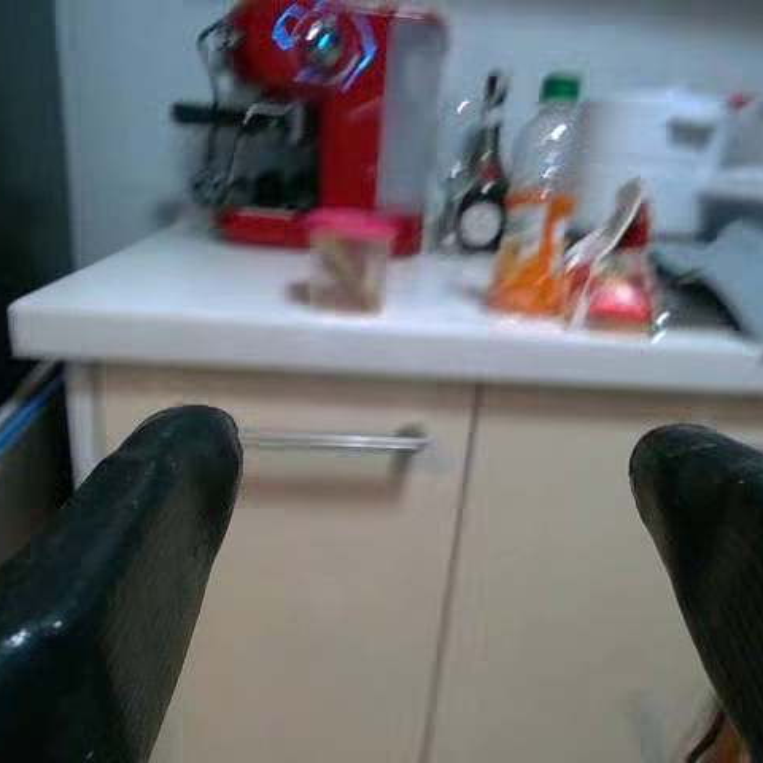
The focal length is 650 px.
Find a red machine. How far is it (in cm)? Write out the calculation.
Location: (345, 75)
Endpoints: (175, 110), (434, 136)
Apparent size = √((434 - 175)² + (136 - 110)²) = 260 px
Real size ≈ 32.1 cm
Depth = focal length × real size / apparent size = 650 × 32.1 / 260 = 80.2 cm
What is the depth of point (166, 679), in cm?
7.5
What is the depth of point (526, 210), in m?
0.507
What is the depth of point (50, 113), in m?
0.797
